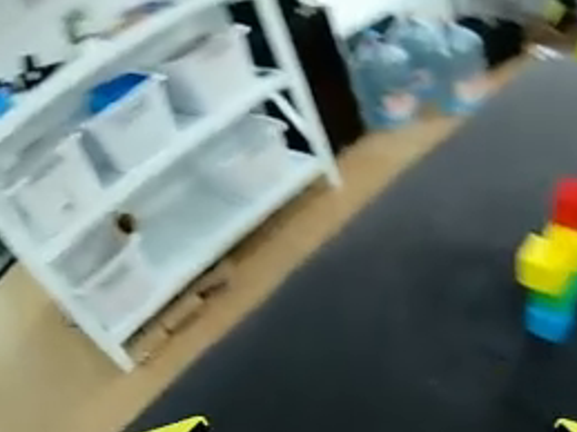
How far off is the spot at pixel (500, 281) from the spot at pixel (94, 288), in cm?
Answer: Around 136.2 cm, point to point.
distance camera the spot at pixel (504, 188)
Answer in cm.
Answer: Around 51.8 cm.
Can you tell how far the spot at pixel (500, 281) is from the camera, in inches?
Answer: About 16.4 in.
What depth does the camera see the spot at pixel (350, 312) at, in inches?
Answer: About 18.1 in from the camera.
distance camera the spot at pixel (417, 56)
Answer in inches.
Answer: Close to 79.1 in.
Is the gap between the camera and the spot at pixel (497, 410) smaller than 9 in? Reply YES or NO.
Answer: NO
